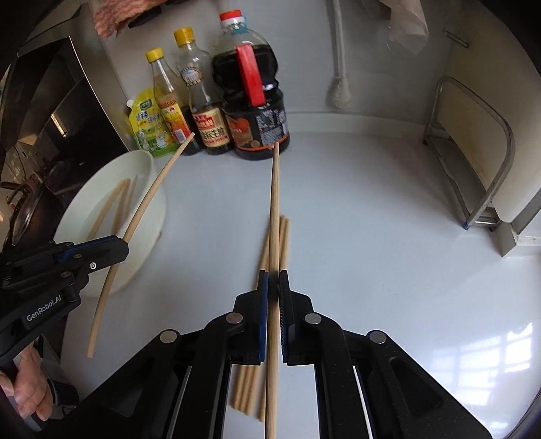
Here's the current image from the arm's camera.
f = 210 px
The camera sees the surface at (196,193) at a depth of 12.9 inches.
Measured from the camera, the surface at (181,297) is 9.0 inches away.
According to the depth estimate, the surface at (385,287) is 7.7 inches from the camera.
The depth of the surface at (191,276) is 9.5 inches.
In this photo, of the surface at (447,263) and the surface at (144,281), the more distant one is the surface at (144,281).
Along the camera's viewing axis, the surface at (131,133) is 15.2 inches out.
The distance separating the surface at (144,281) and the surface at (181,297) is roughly 2.8 inches.
